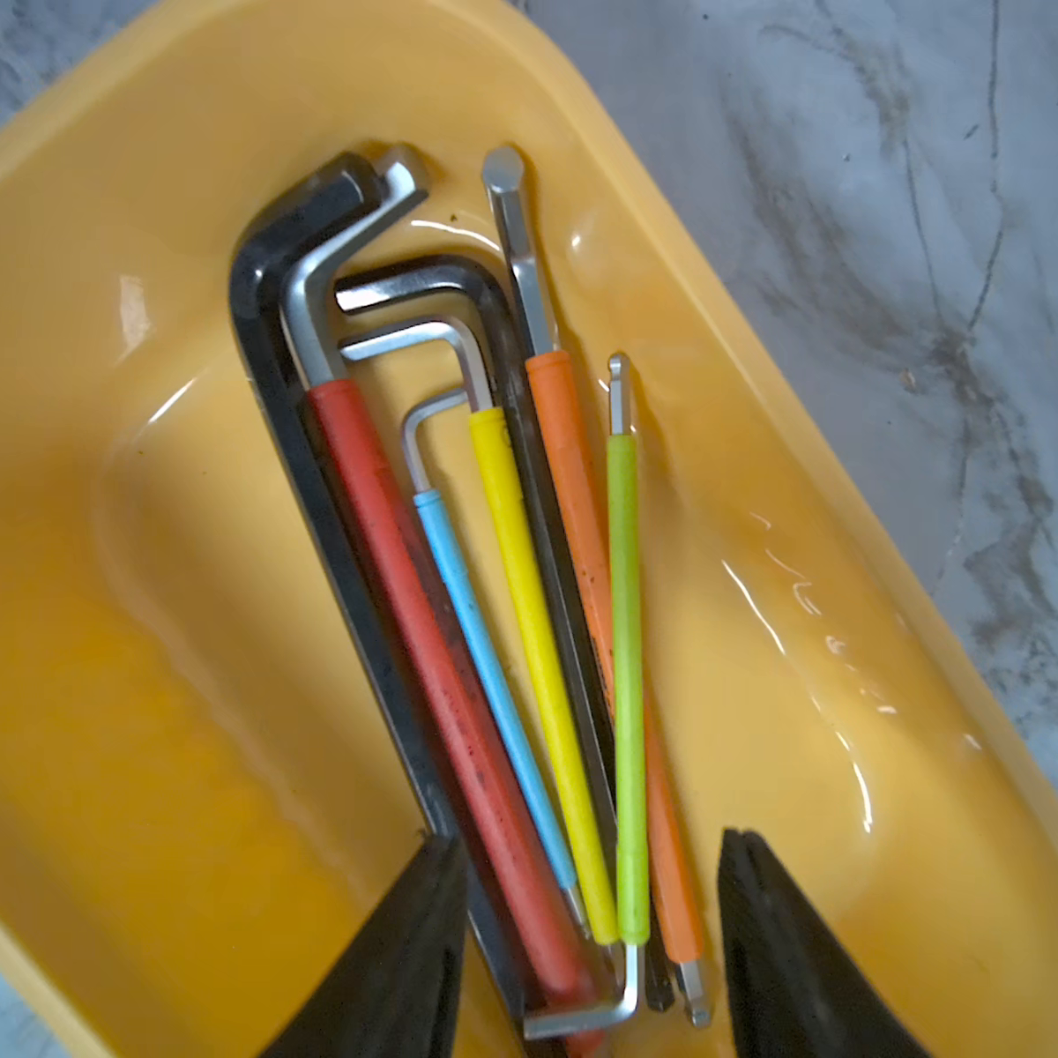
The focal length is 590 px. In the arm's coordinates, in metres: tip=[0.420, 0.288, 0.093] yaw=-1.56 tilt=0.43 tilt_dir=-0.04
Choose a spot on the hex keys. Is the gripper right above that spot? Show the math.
Hex keys: at (540, 641)
Spot straight below the gripper: (593, 720)
Offset right in the picture ≈ -0.015 m
Offset up in the picture ≈ 0.020 m
Picture right, in the arm's axes = (cos(yaw), sin(yaw)) = (cos(-1.56), sin(-1.56)) = (0.011, -1.000)
Picture up, in the arm's axes = (-sin(yaw), cos(yaw)) = (1.000, 0.011)
Move = offset right × picture right + offset up × picture up = -0.015 × (0.011, -1.000) + 0.020 × (1.000, 0.011) = (0.020, 0.015) m
New position = tip + move = (0.420, 0.288) + (0.020, 0.015) = (0.440, 0.303) m
Distance to move = √(0.020² + 0.015²) = 0.025 m
Lined up (within 0.02 m)? 0.025 ≥ 0.02, so no
